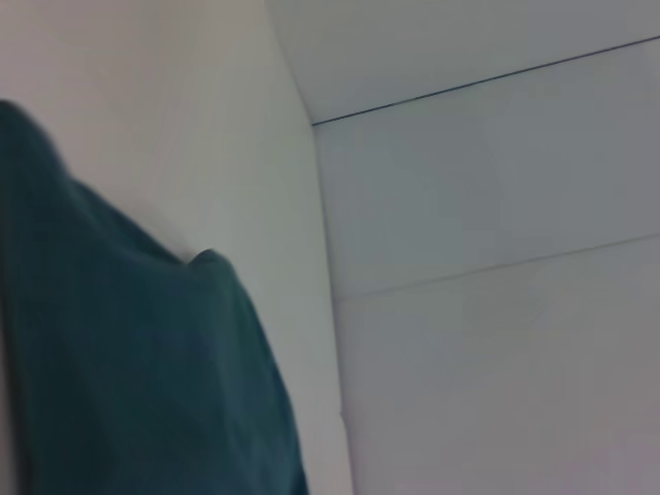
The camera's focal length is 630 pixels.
Estimate how far from the lens point (39, 275) is. I need it in cm. Roughly is fine.
Answer: 27
Could you work out the distance between point (342, 33) and point (36, 220)? I need it in cm. Roughly is fine.
Answer: 84
Find the distance between point (360, 184) and the camera. I need it in cm. Roughly is fine.
Answer: 113
Is the distance from the camera to point (36, 220) greater than the distance to point (342, 33)? (Y/N)
Answer: N
How far from the camera would you say point (486, 309) is? I need it in cm. Roughly is fine.
Answer: 94
